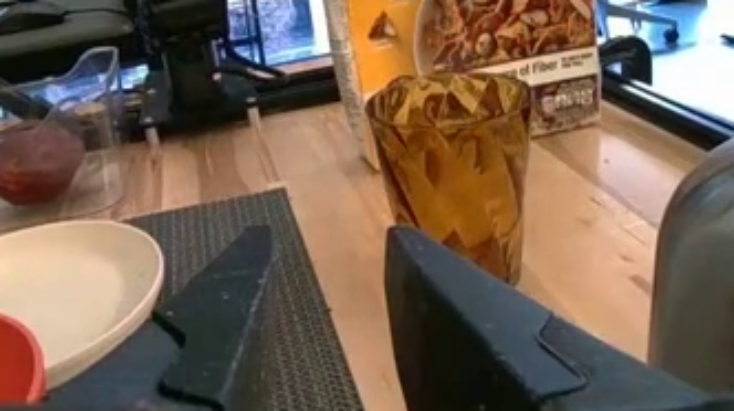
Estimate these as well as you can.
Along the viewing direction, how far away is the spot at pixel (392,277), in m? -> Roughly 0.103m from the viewpoint.
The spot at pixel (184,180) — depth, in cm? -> The depth is 62.7cm.
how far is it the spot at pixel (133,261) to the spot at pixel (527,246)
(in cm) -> The distance is about 25.9cm.
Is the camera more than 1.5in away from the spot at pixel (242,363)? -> Yes
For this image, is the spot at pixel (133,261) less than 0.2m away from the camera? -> No
